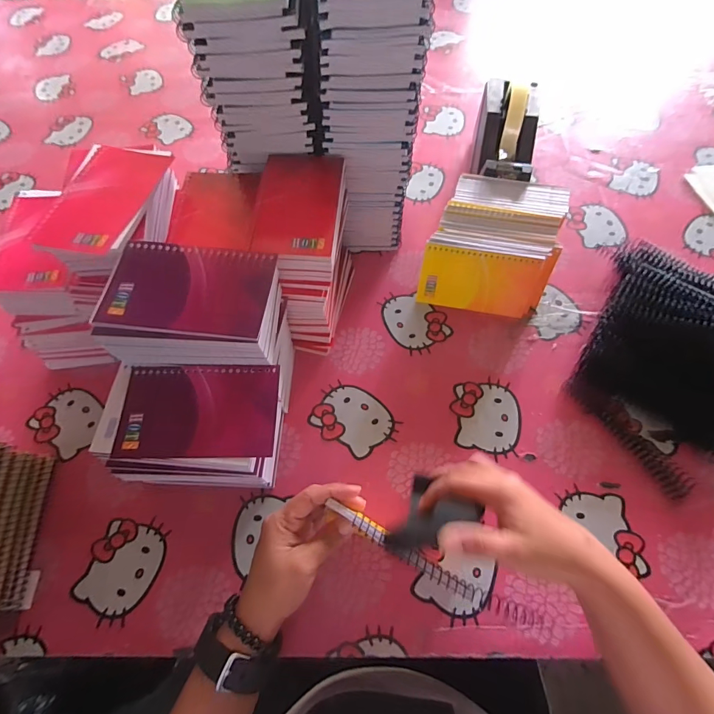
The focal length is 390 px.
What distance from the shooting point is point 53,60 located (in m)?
0.78

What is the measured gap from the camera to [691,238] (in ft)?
1.76

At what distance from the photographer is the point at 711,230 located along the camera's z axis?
0.54 metres

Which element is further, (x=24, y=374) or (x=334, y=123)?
(x=24, y=374)

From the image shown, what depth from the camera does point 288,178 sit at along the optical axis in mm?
405

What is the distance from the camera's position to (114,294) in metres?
0.32

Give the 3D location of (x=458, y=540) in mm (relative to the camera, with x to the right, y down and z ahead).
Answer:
(72, 130, 281)

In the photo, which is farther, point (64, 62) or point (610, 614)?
point (64, 62)

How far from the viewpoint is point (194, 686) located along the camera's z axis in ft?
0.98

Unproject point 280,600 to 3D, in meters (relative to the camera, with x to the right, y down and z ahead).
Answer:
(-0.059, 0.188, 0.305)

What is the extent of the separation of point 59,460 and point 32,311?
167 millimetres

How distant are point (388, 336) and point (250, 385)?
7.97 inches

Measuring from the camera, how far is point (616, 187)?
0.58 meters

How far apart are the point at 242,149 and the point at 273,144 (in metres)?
0.03

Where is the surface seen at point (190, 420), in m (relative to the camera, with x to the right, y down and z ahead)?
(-0.138, 0.053, 0.326)

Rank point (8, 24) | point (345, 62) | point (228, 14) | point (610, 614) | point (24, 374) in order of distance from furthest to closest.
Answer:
point (8, 24) > point (24, 374) > point (345, 62) > point (228, 14) > point (610, 614)

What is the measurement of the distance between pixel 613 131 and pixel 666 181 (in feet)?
0.41

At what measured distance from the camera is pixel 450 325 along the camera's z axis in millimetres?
487

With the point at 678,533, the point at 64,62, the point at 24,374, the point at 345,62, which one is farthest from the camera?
the point at 64,62

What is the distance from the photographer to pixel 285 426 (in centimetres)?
43.9

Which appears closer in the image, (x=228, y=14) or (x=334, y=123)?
(x=228, y=14)

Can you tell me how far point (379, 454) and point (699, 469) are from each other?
0.32 m

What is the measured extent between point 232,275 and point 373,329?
209 mm
